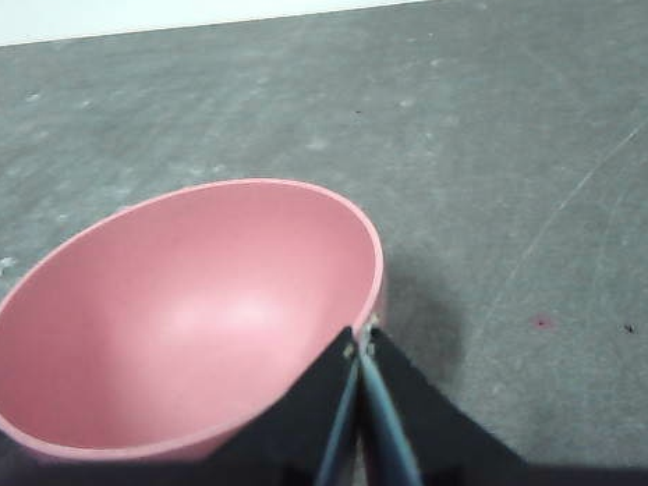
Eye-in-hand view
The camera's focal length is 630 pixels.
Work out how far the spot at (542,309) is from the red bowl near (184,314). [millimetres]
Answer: 165 millimetres
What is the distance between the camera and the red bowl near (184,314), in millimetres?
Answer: 287 millimetres
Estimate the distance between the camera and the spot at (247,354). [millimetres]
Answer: 277 millimetres
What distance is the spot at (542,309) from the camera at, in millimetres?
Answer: 290 millimetres
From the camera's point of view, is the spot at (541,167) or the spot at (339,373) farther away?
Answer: the spot at (541,167)
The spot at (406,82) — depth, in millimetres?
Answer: 533 millimetres
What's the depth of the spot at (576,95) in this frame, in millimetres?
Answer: 456 millimetres
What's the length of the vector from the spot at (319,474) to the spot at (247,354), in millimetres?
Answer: 199 millimetres
